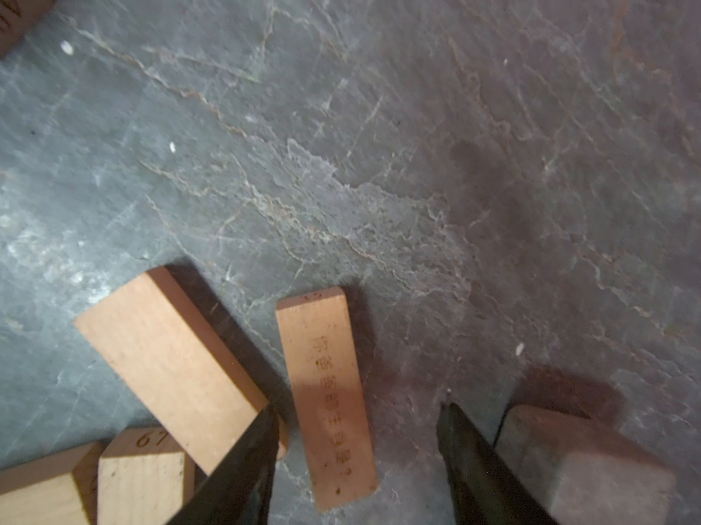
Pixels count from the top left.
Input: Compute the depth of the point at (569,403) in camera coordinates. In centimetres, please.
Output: Roughly 15.1 centimetres
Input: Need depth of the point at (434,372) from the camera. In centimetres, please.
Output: Roughly 13.3 centimetres
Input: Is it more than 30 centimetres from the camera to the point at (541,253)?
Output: No
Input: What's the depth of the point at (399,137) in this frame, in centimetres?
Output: Roughly 11.9 centimetres
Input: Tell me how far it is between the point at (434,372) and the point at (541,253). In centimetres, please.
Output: Roughly 7.3 centimetres
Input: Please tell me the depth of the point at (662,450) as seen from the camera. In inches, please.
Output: Roughly 6.7 inches
